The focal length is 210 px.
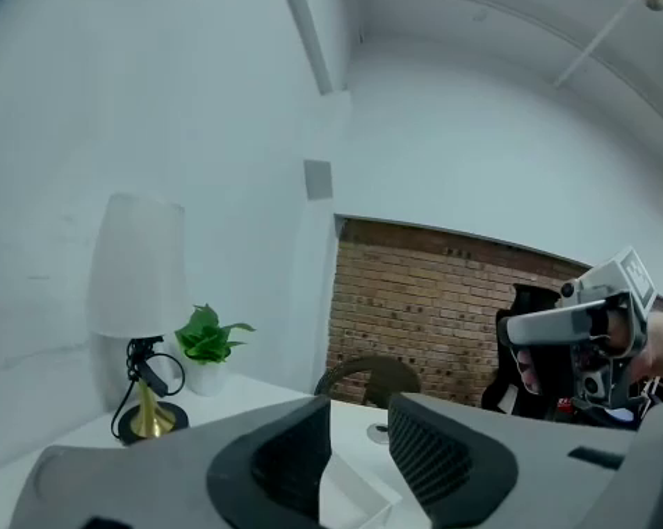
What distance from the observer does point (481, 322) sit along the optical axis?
1.15m

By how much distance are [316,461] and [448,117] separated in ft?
5.54

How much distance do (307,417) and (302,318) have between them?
1124 millimetres

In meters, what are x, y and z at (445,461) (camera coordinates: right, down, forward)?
(0.041, 0.074, 0.051)

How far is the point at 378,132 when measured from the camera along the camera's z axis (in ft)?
3.95

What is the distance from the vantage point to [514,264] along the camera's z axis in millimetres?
1128

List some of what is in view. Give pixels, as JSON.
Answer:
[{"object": "drawer", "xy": [364, 492]}]

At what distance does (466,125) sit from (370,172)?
0.75 m

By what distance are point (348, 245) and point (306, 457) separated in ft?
4.36

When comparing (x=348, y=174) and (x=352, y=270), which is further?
(x=352, y=270)

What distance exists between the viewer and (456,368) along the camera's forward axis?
1165 millimetres

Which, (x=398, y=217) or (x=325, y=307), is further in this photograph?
(x=325, y=307)

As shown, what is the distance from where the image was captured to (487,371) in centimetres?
110.9

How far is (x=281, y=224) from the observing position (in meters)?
0.97

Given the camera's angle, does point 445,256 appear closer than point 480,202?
No

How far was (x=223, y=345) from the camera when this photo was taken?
16.48 inches

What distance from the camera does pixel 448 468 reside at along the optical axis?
4.8 centimetres

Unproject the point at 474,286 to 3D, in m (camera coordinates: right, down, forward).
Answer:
(0.939, 0.126, 1.185)
